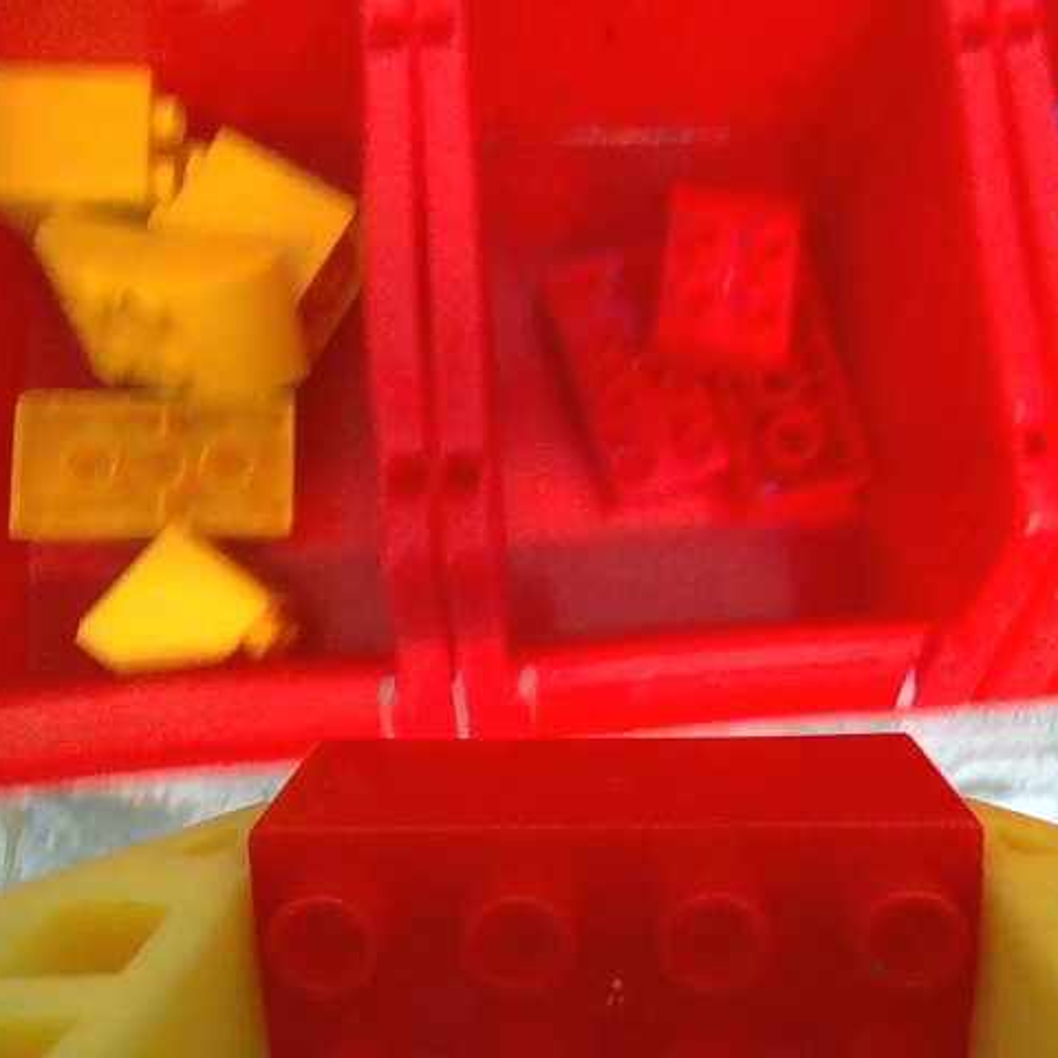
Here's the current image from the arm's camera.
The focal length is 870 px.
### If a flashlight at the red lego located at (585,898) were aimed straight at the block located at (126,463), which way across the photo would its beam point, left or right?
Left.

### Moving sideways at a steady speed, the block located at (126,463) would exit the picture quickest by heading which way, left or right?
Left.

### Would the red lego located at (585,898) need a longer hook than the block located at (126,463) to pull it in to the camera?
No.

